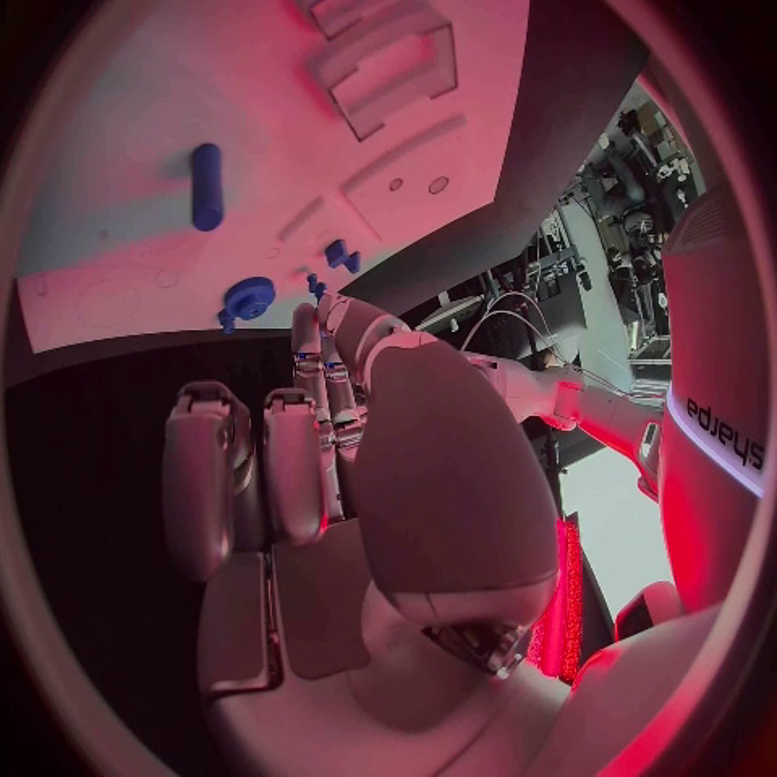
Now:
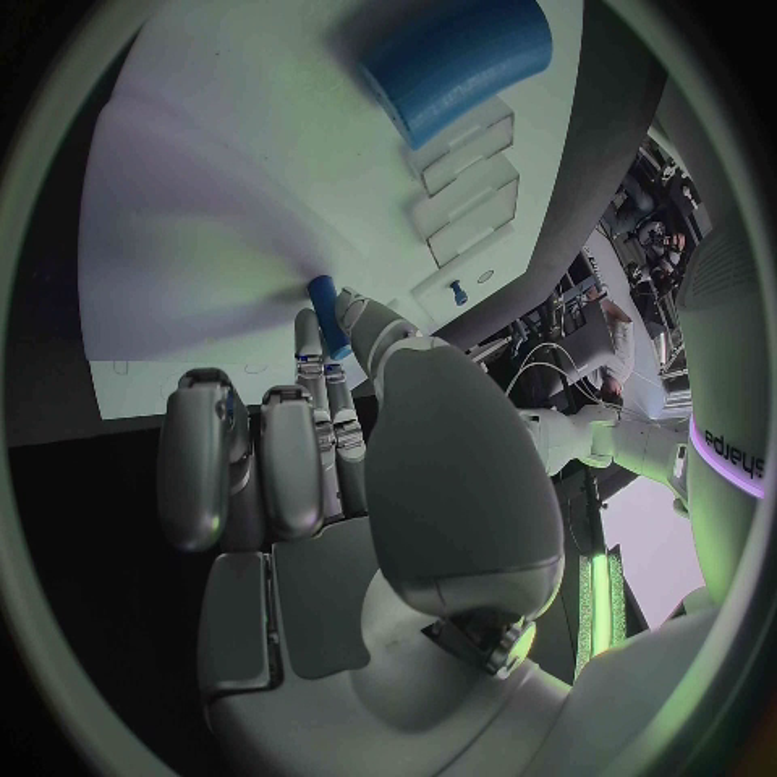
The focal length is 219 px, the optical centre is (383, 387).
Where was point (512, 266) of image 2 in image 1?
[474, 187]
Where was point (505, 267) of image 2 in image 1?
[464, 183]
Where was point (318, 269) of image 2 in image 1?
[213, 144]
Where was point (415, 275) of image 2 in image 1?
[343, 165]
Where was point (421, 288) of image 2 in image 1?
[353, 184]
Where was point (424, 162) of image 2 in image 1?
[316, 0]
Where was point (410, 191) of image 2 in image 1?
[313, 45]
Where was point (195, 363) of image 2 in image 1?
[104, 271]
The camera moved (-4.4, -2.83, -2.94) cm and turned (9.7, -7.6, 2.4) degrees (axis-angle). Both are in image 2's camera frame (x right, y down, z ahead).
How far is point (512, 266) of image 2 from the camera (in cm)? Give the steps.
Match in image 1: (474, 187)
Lens distortion: too large to triangulate
Depth ≈ 23.9 cm
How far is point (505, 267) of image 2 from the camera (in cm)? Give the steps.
Match in image 1: (464, 183)
Lens distortion: too large to triangulate
Depth ≈ 23.3 cm
